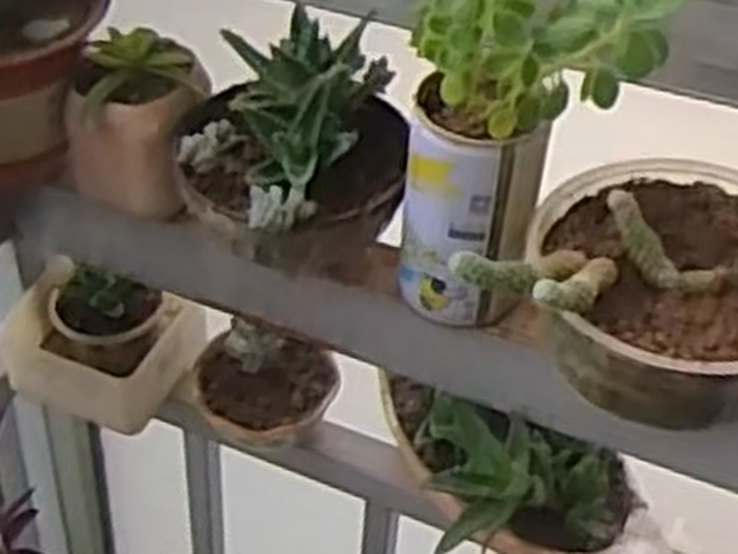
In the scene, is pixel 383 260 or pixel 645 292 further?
pixel 383 260

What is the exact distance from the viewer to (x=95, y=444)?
0.999 m

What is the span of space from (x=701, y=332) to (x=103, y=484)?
639 mm

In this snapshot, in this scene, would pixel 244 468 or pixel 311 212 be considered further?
pixel 244 468

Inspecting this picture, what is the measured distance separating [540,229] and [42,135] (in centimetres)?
27.3

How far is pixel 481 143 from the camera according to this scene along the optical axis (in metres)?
0.547

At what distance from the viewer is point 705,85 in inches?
22.38

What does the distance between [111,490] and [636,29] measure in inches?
27.67

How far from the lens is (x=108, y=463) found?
1027 mm

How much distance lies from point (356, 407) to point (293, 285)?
121 mm

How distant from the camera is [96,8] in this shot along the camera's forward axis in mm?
639

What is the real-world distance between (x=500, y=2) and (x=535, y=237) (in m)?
0.129

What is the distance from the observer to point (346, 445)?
74.7 centimetres

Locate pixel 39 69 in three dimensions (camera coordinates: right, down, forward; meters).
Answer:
(-0.173, -0.109, 0.617)

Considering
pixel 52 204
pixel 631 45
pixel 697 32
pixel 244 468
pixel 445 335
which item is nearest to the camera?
pixel 631 45

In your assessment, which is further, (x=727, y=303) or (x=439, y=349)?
(x=439, y=349)

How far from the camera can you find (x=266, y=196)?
0.565 meters

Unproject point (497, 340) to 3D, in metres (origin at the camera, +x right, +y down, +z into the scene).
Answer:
(0.065, 0.033, 0.626)

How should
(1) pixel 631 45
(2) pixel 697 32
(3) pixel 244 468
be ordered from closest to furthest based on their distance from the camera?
1. (1) pixel 631 45
2. (2) pixel 697 32
3. (3) pixel 244 468

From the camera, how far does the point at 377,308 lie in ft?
2.131

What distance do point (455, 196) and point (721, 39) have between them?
0.441ft

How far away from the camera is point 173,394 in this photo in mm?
774

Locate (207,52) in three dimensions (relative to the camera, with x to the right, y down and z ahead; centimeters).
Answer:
(-9.1, -12.6, 66.9)
